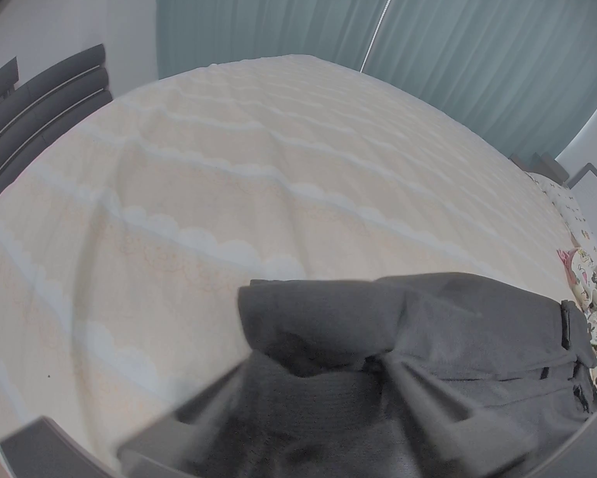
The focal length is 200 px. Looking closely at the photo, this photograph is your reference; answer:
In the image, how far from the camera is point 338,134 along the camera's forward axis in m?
0.24

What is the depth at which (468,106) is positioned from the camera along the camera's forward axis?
93.8 centimetres

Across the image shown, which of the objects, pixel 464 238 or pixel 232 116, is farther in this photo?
pixel 232 116

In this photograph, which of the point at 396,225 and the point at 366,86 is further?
the point at 366,86

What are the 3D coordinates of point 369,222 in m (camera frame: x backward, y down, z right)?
(-0.153, -0.014, 0.056)

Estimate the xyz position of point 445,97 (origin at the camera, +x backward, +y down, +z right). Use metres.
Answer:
(-0.971, -0.969, 0.928)

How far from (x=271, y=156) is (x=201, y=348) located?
0.16 meters

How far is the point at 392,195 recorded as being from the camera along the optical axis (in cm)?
18.3

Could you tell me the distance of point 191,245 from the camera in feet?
0.38

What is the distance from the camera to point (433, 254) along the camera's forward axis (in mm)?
148

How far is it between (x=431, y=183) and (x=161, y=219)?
0.937 ft

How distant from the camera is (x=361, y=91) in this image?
0.47 m

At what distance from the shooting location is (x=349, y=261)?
0.421 ft

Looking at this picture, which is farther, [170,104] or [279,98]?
[279,98]

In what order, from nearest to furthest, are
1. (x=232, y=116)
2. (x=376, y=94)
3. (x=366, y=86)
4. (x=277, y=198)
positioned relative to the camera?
1. (x=277, y=198)
2. (x=232, y=116)
3. (x=376, y=94)
4. (x=366, y=86)

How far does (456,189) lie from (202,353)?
0.34 meters

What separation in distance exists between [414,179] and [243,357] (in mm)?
247

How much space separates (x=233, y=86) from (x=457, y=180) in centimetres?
41.2

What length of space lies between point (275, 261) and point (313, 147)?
0.14 metres

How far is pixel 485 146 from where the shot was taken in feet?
2.15

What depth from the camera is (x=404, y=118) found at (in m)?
0.39

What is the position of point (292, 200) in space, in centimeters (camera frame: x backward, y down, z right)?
(-15.1, -2.9, -0.5)

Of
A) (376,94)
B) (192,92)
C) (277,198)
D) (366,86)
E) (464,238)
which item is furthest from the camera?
(366,86)
